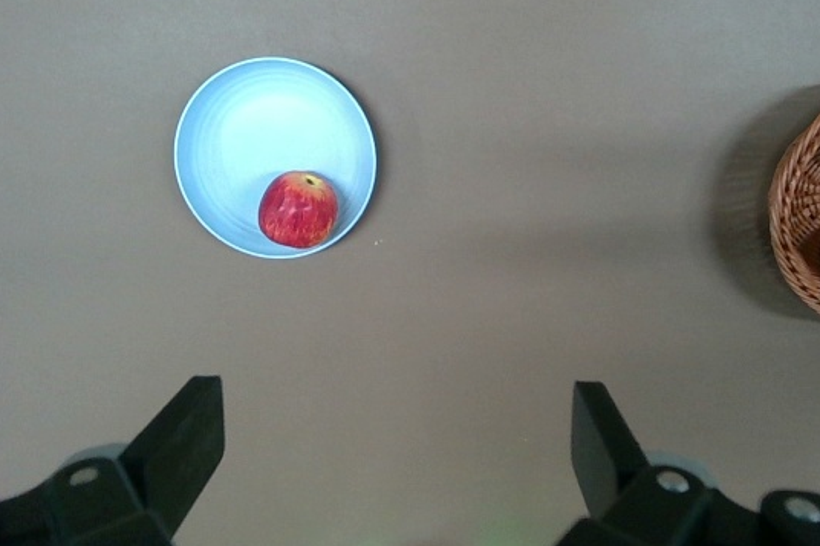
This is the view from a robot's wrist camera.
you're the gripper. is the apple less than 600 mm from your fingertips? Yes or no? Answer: yes
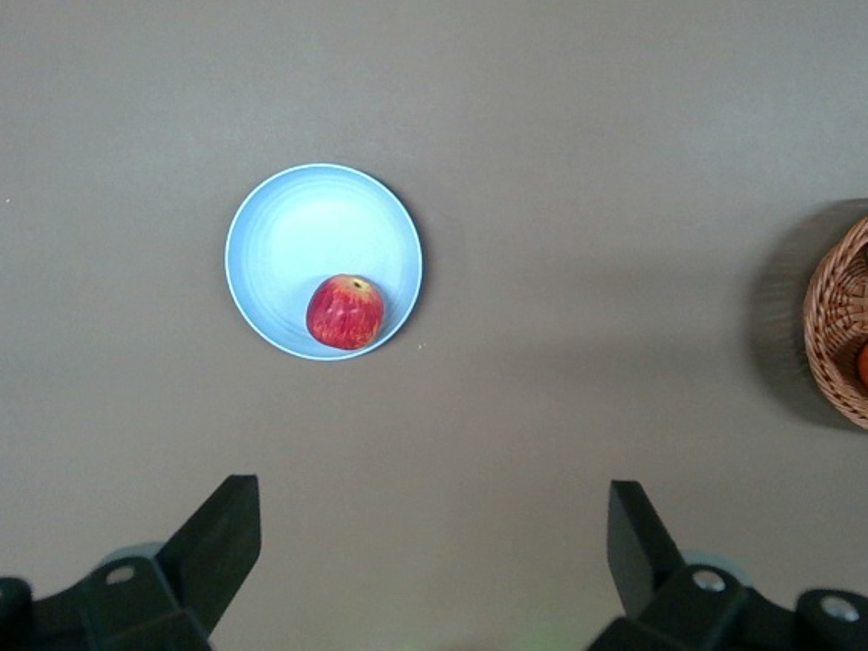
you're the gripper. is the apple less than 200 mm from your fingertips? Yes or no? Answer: no
